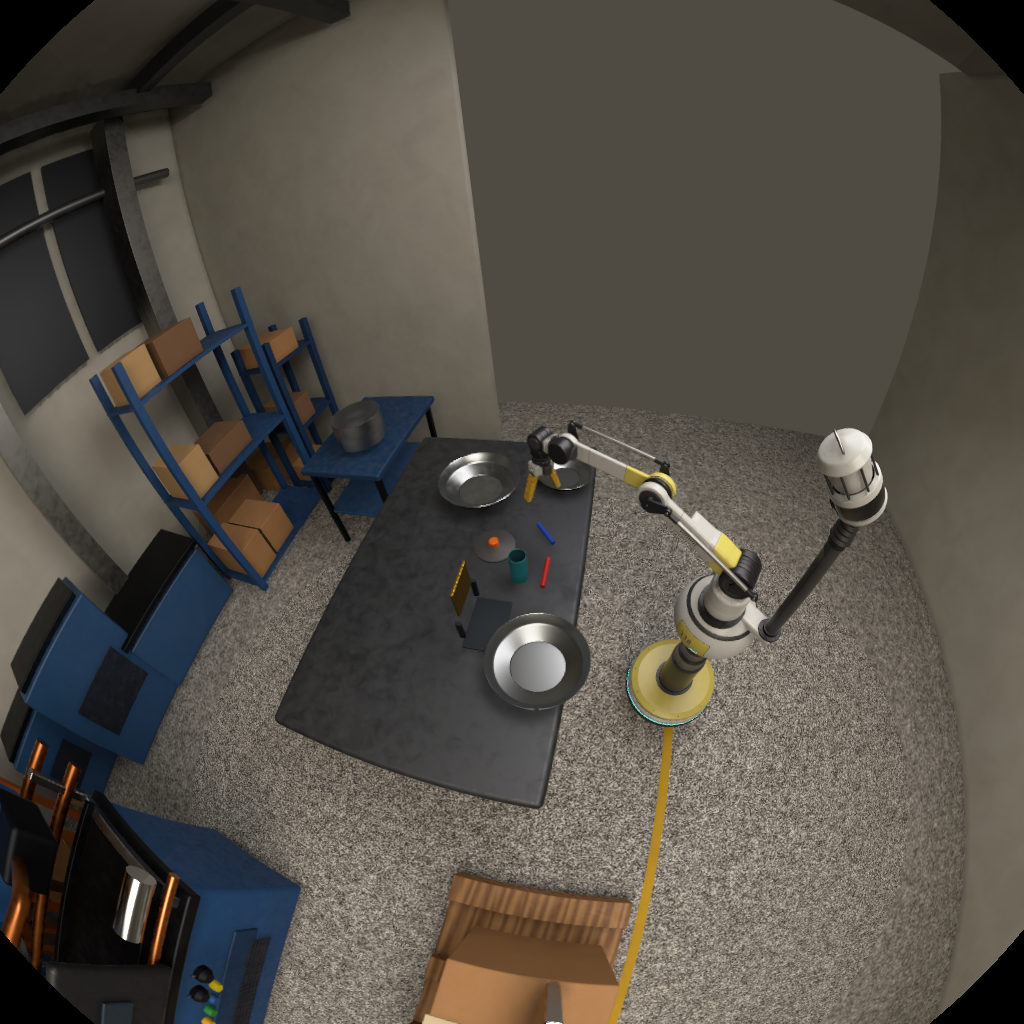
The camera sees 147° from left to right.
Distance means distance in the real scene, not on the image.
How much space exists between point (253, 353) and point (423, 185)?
1.67 m

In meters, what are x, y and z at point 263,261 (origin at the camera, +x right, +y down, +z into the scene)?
(-2.129, -2.147, 2.469)

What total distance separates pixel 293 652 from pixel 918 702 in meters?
4.34

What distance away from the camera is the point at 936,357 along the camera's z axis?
176.1 centimetres

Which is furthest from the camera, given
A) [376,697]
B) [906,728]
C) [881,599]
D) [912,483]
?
[912,483]

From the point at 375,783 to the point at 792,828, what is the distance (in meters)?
2.27

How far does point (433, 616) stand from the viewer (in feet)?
4.90

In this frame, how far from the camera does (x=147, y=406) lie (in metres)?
2.33

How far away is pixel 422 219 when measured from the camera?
2147 millimetres

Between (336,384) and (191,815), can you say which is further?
(336,384)

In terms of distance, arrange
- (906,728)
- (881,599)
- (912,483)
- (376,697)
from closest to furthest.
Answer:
(376,697)
(906,728)
(881,599)
(912,483)

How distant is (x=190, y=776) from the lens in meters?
1.60

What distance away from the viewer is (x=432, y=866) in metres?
1.39

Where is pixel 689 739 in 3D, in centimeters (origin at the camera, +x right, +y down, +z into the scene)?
(95.0, 121.7, 174.5)

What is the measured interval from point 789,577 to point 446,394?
3041 mm

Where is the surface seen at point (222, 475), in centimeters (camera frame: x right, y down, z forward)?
(-199.1, -25.1, 223.1)

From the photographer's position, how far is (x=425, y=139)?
170.8 cm

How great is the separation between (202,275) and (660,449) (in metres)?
4.74

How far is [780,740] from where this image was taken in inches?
63.63

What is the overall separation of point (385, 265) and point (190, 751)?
372.8 centimetres

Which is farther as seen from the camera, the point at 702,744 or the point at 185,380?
the point at 185,380

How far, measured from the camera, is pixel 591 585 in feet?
8.26
